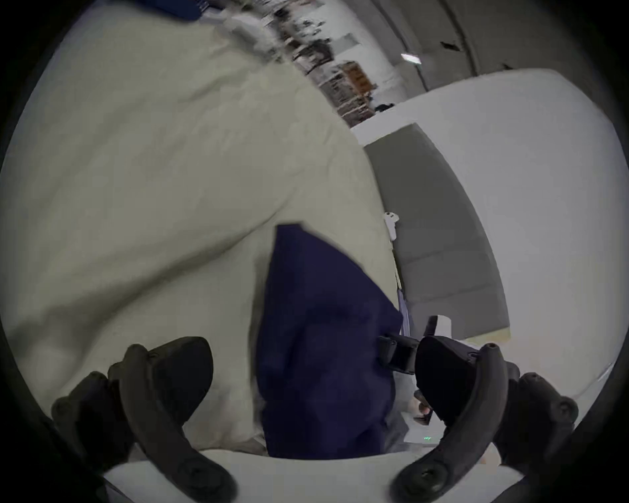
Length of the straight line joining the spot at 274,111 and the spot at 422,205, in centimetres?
Estimated: 68.3 centimetres.
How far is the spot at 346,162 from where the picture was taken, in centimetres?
Somewhere near 53.7 centimetres.
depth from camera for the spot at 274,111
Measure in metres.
Close to 0.275 metres.
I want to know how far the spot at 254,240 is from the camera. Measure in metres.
I'd estimate 0.171 metres.
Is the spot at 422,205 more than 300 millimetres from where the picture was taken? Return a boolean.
true
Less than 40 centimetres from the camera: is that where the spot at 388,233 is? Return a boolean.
false
